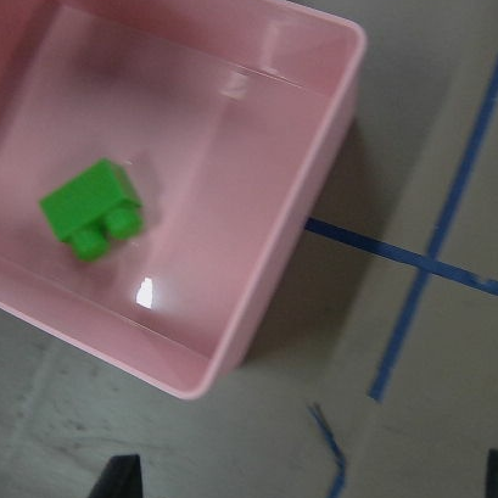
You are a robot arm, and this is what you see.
Prompt: Along the direction of approach, how far does the green studded plastic brick lie ahead of the tips?
Response: ~0.27 m

Prompt: what sideways move puts the gripper in line with the green studded plastic brick?
Response: 0.14 m left

